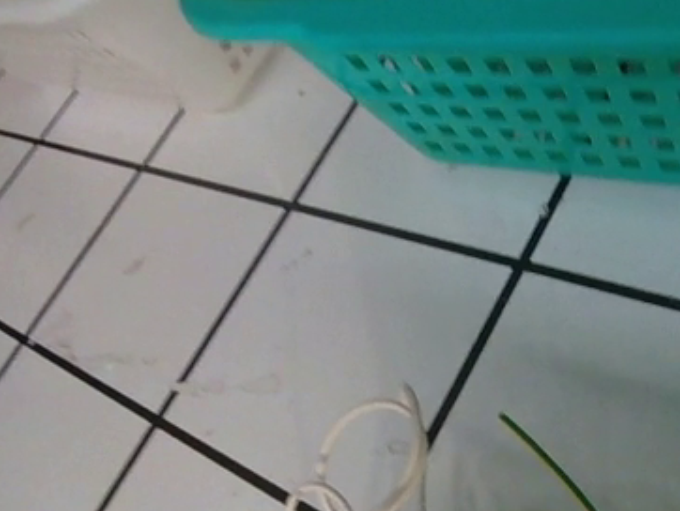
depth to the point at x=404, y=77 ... 213 mm
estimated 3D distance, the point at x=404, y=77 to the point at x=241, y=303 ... 114 mm
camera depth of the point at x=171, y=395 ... 274 mm
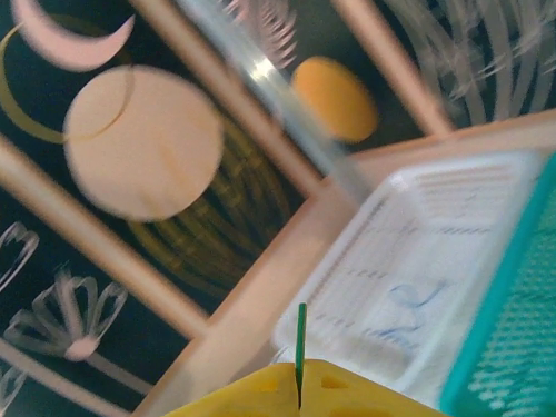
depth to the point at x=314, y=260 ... 890 mm
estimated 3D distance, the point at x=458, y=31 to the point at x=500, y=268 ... 301 mm
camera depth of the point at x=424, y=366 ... 397 mm
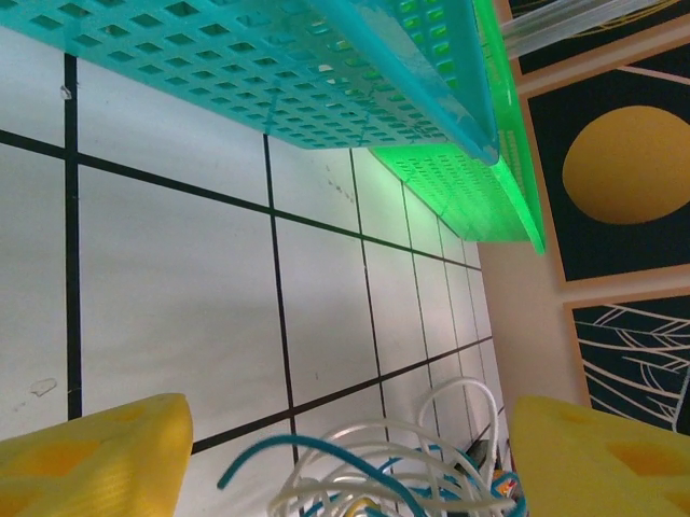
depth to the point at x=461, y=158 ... 312 mm
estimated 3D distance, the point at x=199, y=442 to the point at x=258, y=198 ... 113 mm
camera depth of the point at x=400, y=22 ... 245 mm
